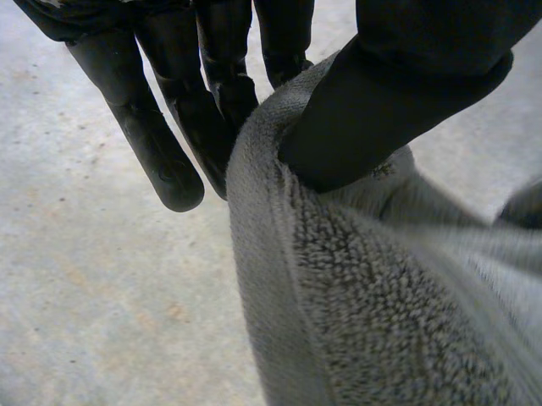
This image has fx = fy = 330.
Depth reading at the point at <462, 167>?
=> Roughly 873mm.
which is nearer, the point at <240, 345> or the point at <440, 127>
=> The point at <240, 345>.
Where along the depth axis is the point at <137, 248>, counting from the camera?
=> Roughly 693mm.
